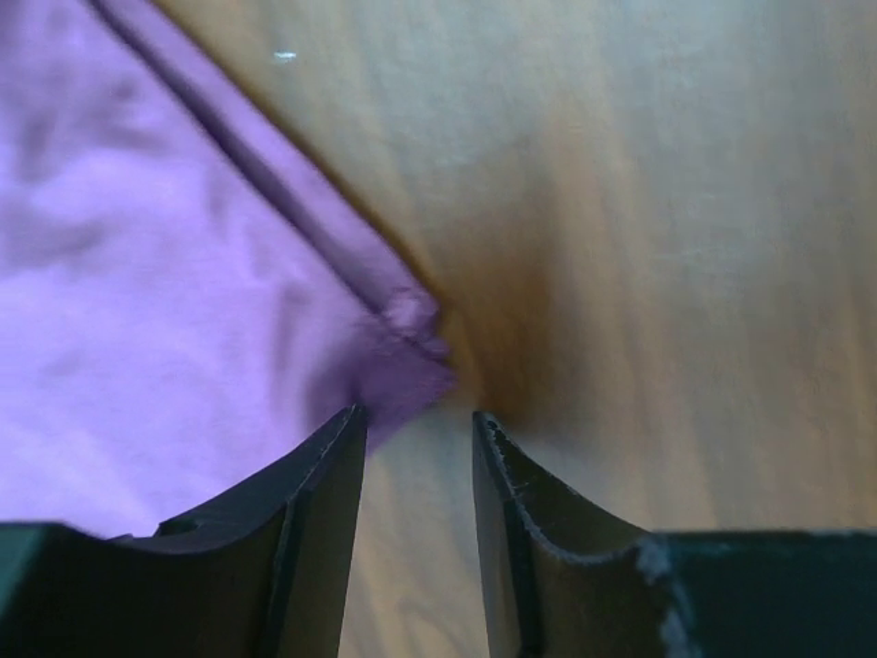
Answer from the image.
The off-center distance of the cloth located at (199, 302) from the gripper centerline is 63 millimetres to the left.
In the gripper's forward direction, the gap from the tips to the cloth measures 29 millimetres.
